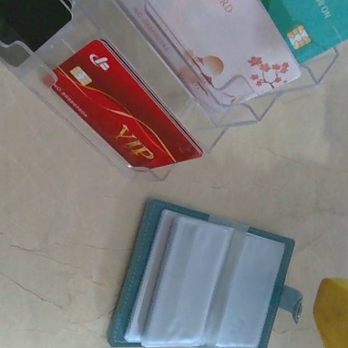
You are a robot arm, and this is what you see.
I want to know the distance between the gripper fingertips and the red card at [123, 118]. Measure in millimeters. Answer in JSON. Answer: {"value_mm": 125}
